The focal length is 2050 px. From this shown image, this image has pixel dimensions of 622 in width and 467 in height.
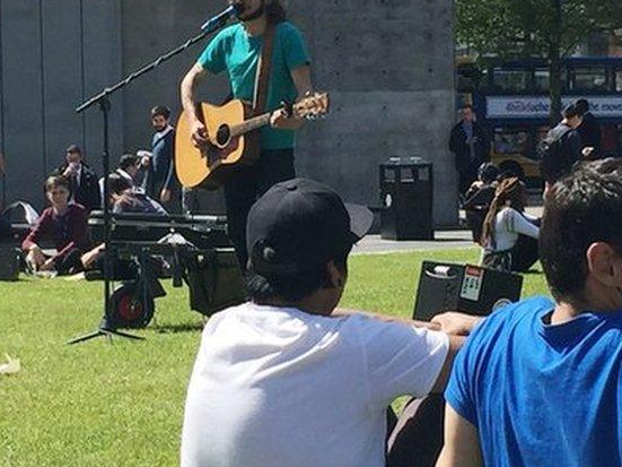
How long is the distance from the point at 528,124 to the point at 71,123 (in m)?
25.5

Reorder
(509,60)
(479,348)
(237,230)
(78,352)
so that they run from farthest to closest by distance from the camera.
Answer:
(509,60), (78,352), (237,230), (479,348)

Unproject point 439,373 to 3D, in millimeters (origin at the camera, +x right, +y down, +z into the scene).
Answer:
(272, 296, 4328)

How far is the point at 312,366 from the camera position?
4.36 m

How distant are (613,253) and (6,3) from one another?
1158 inches

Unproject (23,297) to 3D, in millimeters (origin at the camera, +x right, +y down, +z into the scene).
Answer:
(-2530, 566, 17916)

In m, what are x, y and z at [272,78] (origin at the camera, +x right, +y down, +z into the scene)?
(-0.20, -0.80, 10.54)

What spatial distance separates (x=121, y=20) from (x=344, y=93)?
4016 mm

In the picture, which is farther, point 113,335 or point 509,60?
point 509,60

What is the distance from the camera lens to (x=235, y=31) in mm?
10626

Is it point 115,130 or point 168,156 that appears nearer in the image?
point 168,156

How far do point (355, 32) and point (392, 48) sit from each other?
28.7 inches

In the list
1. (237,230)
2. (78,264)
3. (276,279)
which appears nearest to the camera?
(276,279)

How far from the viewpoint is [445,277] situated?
6021 millimetres

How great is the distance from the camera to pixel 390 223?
29.3m

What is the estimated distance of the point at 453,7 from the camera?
34830mm

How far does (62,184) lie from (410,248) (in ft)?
17.6

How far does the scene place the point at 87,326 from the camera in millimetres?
14527

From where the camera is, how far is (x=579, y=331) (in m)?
3.53

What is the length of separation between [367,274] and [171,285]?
2581mm

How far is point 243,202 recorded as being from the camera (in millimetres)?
10535

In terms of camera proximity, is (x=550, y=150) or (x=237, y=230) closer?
(x=237, y=230)

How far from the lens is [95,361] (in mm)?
11917
